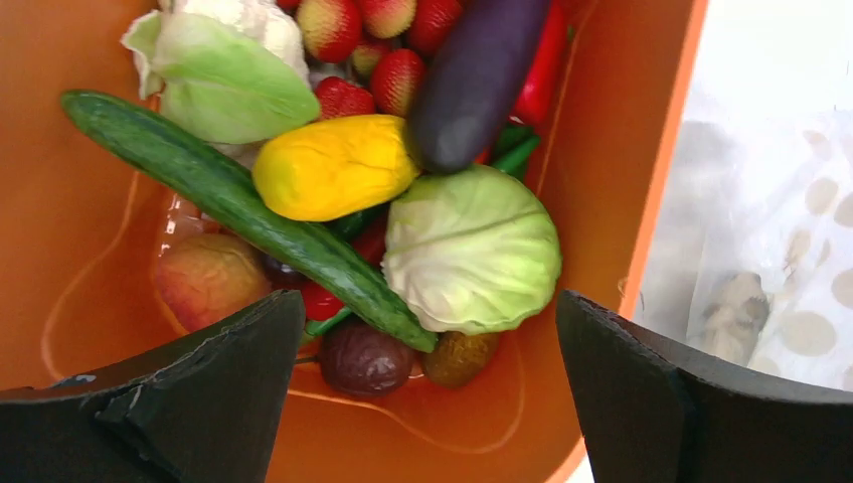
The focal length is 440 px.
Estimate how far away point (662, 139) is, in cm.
19.7
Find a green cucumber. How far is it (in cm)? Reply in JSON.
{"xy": [137, 135], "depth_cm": 18.6}
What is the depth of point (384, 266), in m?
0.23
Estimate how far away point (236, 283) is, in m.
0.25
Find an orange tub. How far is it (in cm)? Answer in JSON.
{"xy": [493, 432], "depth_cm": 24.1}
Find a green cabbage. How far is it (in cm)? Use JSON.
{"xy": [472, 264], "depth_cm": 21.2}
